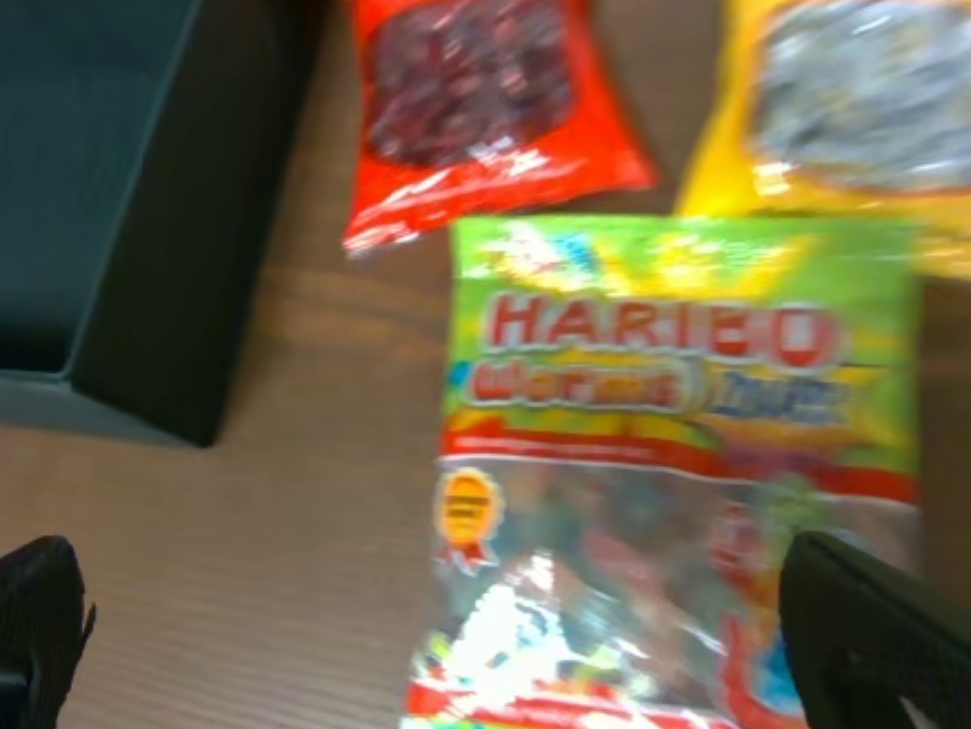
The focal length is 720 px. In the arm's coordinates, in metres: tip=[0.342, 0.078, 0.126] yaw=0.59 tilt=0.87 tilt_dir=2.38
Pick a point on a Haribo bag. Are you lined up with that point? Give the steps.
Haribo bag: pixel (681, 374)
Going straight down, the gripper lands at: (529, 621)
Error right in the picture ~ 0.050 m
Error up in the picture ~ 0.070 m
Picture right, in the arm's axes = (cos(yaw), sin(yaw)) = (cos(0.59), sin(0.59)) = (0.831, 0.556)
Picture up, in the arm's axes = (-sin(yaw), cos(yaw)) = (-0.556, 0.831)
Move = error right * picture right + error up * picture up = 0.050 * (0.831, 0.556) + 0.070 * (-0.556, 0.831) = (0.003, 0.086) m
New position = tip + move = (0.342, 0.078) + (0.003, 0.086) = (0.345, 0.164) m
Distance to move = sqrt(0.003**2 + 0.086**2) = 0.086 m
Lined up (within 0.02 m)? 0.086 >= 0.02, so no
